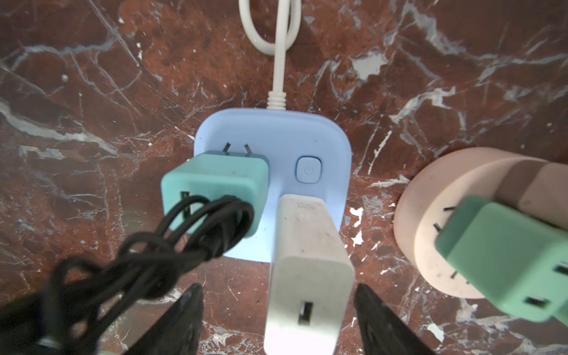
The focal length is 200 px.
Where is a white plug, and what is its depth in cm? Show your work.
Pixel: (312, 270)
Endpoints: (270, 273), (353, 281)
Size in pixels = √((353 - 270)² + (281 - 273)²) = 83 px
True size ≈ 3.3 cm
Depth = focal length · true size / size in pixels = 200 · 3.3 / 83 = 8.0 cm
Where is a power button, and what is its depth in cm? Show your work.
Pixel: (308, 166)
Endpoints: (307, 182), (310, 156)
Size in pixels = √((310 - 307)² + (182 - 156)²) = 26 px
True size ≈ 1.5 cm
Depth = focal length · true size / size in pixels = 200 · 1.5 / 26 = 11.5 cm
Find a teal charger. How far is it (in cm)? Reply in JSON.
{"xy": [217, 174], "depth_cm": 8.1}
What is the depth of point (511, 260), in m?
0.094
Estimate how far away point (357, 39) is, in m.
0.126
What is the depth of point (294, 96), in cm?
13.7
